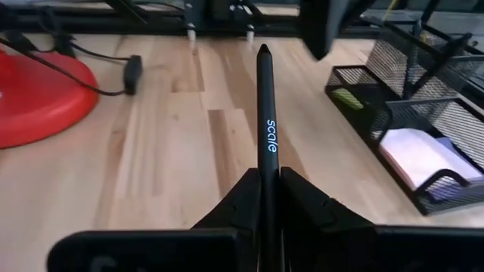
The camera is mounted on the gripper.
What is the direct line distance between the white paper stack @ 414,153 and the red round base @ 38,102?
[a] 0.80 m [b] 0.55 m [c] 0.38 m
c
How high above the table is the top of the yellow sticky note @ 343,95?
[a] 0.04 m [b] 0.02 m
b
